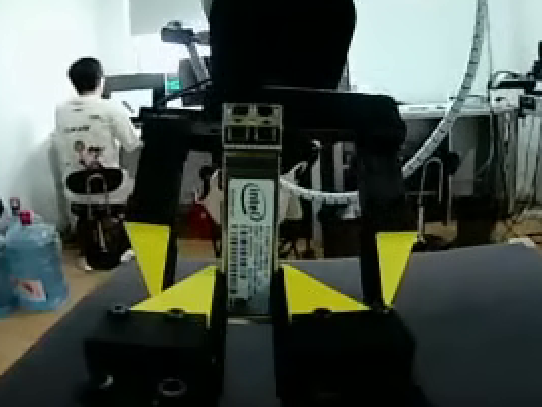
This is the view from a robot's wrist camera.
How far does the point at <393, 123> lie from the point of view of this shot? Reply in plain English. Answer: In camera coordinates, the point at <393, 123> has a depth of 204 mm.
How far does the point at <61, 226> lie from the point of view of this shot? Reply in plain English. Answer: In camera coordinates, the point at <61, 226> has a depth of 2743 mm.
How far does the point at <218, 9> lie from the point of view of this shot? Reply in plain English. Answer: In camera coordinates, the point at <218, 9> has a depth of 166 mm.
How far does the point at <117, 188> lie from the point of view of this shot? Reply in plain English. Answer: In camera coordinates, the point at <117, 188> has a depth of 2219 mm.
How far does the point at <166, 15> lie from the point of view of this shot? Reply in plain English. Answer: In camera coordinates, the point at <166, 15> has a depth of 2894 mm.
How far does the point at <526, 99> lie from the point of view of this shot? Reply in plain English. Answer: In camera coordinates, the point at <526, 99> has a depth of 2103 mm.
